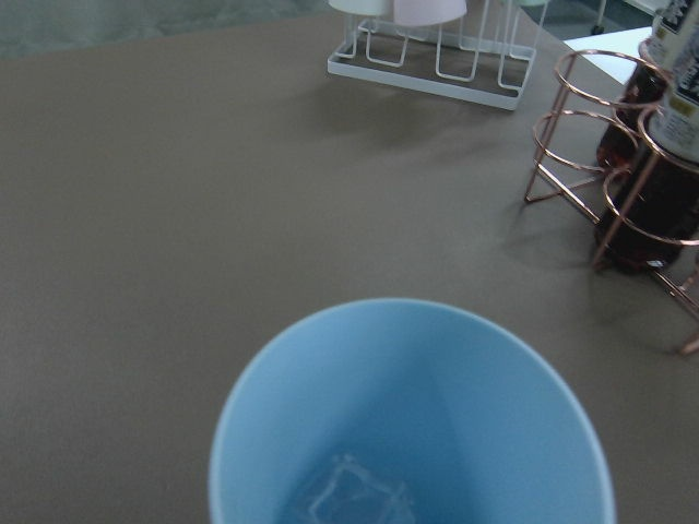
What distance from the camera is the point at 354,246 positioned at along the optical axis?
41.5cm

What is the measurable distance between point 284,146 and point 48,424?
314mm

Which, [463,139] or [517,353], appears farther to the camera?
[463,139]

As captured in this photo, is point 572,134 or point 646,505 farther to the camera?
point 572,134

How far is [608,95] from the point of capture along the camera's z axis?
1.872ft

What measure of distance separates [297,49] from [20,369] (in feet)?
1.586

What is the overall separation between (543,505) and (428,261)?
26.5cm

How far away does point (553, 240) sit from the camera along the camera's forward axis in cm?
41.9

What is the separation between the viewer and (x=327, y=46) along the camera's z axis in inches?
25.57

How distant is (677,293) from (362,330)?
0.319 m

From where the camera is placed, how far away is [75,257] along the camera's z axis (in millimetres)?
406

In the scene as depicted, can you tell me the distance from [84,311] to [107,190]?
0.455 feet

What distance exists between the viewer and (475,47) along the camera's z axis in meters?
0.631

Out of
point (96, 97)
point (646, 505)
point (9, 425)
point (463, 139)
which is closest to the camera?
point (646, 505)

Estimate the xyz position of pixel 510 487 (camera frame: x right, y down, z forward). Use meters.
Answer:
(0.052, 0.073, 0.165)

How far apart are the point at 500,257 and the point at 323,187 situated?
0.169m

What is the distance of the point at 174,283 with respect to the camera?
1.273 feet

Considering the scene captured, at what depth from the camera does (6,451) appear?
301mm

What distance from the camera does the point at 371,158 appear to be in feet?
1.615

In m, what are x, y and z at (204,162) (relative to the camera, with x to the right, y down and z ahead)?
(-0.140, -0.099, 0.489)

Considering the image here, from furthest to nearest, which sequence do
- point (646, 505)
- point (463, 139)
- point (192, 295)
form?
point (463, 139) > point (192, 295) > point (646, 505)

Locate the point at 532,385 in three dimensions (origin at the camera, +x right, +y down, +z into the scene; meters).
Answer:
(0.055, 0.036, 0.153)

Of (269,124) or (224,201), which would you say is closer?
(224,201)
